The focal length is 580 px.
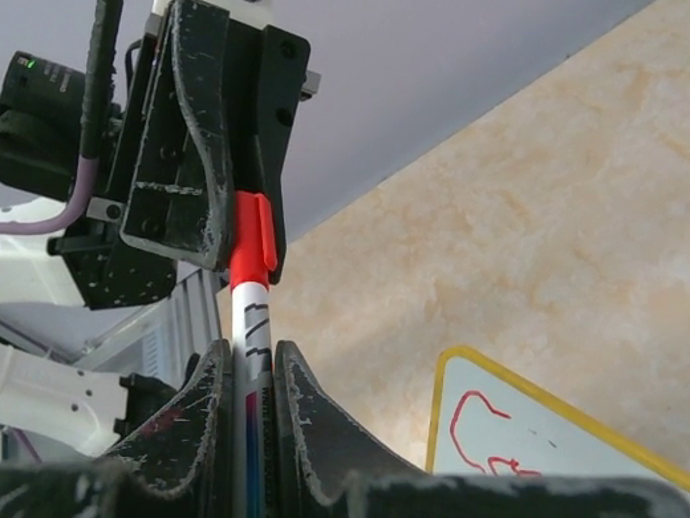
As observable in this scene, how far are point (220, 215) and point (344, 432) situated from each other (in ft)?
0.322

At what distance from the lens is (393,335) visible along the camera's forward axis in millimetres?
598

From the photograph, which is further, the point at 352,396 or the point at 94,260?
the point at 352,396

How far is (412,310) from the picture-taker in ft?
1.982

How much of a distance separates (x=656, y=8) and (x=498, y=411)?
1.859 ft

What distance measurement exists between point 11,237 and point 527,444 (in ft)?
1.065

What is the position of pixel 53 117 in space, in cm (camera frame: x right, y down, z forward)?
(-14.7, -7.2, 27.5)

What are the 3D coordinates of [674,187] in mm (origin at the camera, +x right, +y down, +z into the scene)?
(288, -62, 541)

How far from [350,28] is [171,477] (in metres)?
0.663

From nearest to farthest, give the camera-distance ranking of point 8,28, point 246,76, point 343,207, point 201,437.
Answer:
point 201,437, point 246,76, point 8,28, point 343,207

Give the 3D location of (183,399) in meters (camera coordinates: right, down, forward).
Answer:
(-0.028, 0.024, 0.095)

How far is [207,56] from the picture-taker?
0.707ft

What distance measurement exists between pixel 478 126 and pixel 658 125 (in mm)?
189

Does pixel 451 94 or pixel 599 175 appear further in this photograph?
pixel 451 94

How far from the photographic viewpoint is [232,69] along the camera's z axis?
0.766 ft

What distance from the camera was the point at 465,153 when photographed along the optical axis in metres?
0.696

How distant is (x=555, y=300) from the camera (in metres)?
0.533

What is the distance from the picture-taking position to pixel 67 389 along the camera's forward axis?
0.478 meters

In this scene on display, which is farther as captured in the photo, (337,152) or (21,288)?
(337,152)

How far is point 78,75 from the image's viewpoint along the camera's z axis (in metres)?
0.287

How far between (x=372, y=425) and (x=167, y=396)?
0.660 ft

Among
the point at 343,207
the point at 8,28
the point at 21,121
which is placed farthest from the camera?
the point at 343,207

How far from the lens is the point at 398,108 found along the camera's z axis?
74.7 cm
